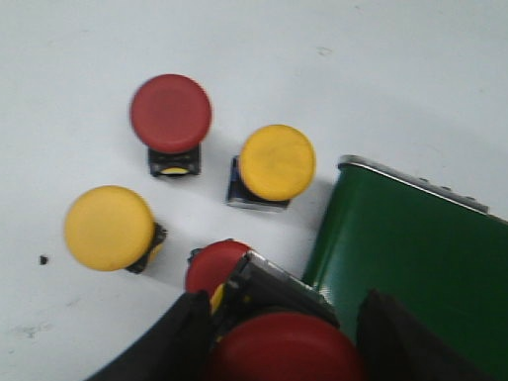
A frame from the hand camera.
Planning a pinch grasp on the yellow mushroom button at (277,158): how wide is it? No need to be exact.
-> 4 cm
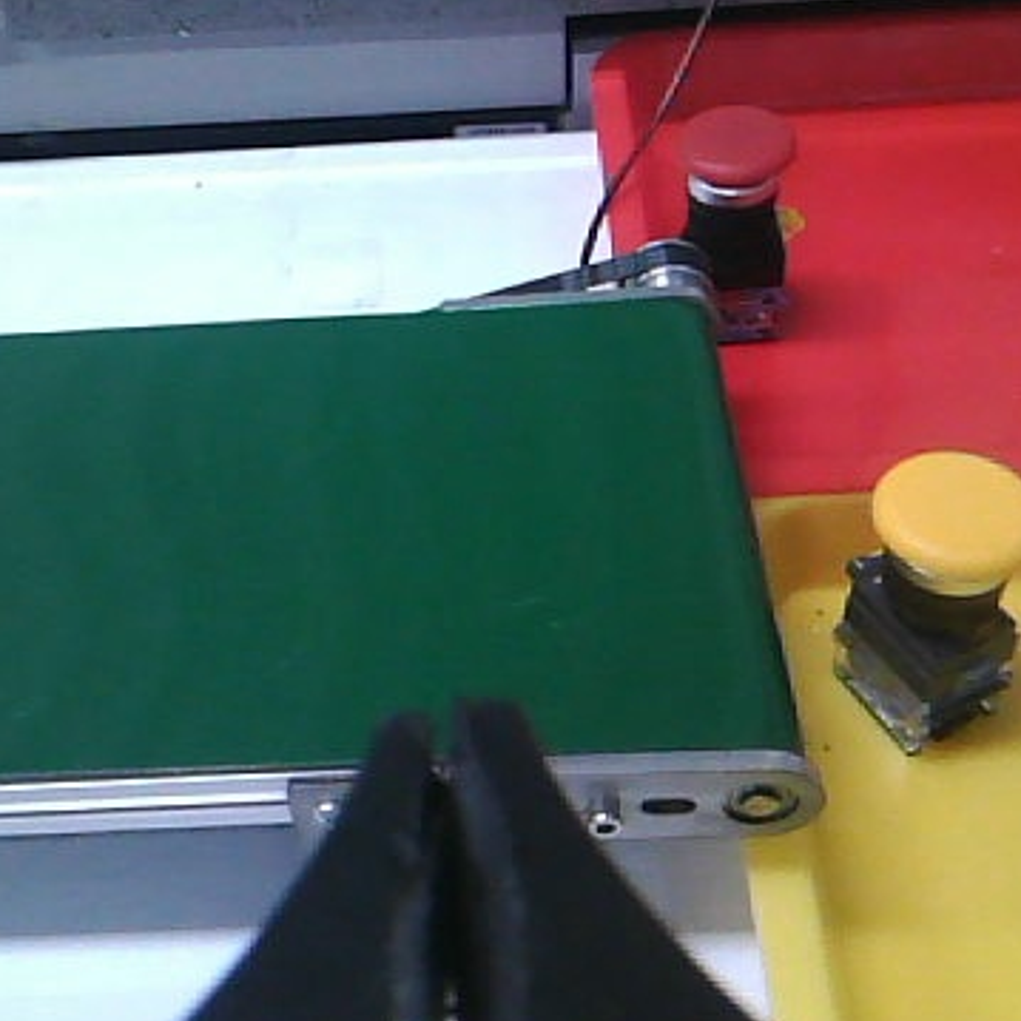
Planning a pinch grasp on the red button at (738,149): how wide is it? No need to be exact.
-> 3 cm
